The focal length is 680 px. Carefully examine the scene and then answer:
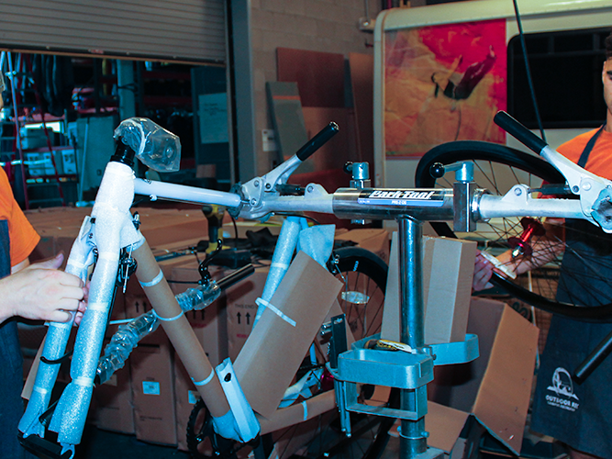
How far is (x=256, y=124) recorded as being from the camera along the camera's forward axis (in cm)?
568

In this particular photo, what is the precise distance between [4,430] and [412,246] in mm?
1002

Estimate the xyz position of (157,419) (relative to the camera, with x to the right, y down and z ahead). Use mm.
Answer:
(-692, 882, 3127)

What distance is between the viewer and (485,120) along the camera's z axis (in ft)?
16.3

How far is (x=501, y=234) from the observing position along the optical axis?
2.39 m

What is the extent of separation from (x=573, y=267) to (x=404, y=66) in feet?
10.8

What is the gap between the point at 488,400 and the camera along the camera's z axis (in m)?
2.72

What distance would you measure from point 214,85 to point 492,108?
2.58 metres

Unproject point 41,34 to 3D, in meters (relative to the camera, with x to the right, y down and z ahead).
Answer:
(-1.65, -1.22, 4.15)

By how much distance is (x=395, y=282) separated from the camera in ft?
5.19

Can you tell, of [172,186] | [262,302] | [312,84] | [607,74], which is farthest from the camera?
[312,84]

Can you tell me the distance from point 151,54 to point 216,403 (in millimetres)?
3815

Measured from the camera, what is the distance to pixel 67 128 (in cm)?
680

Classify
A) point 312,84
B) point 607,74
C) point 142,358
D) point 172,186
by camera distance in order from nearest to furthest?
point 172,186, point 607,74, point 142,358, point 312,84

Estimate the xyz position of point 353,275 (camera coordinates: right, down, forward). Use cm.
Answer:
(17, 16, 242)

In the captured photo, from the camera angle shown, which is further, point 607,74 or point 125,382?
point 125,382

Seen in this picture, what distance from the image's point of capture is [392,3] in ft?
25.9

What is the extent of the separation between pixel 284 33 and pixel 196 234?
2.94m

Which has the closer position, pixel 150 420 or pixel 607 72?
pixel 607 72

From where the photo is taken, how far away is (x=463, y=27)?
4938 mm

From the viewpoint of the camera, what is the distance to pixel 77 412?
4.00ft

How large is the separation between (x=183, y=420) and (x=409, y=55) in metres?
3.31

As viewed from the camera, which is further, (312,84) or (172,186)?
(312,84)
